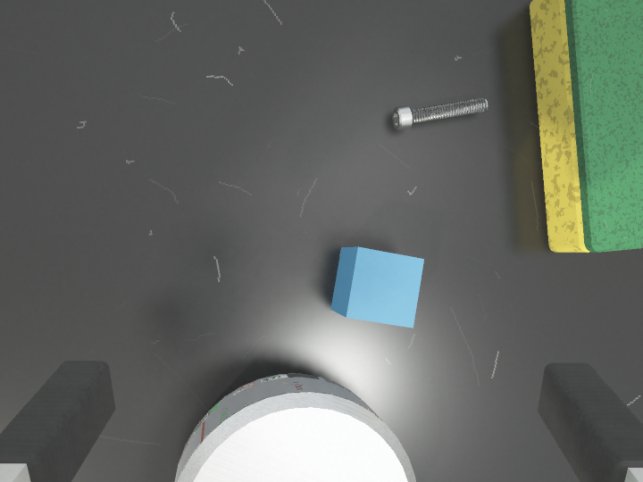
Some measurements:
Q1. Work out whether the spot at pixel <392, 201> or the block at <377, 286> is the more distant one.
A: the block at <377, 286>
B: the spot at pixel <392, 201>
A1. B

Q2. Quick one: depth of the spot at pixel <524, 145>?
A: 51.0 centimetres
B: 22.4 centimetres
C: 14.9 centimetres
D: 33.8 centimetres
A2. B

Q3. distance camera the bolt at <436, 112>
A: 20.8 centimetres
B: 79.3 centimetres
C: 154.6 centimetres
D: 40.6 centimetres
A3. A

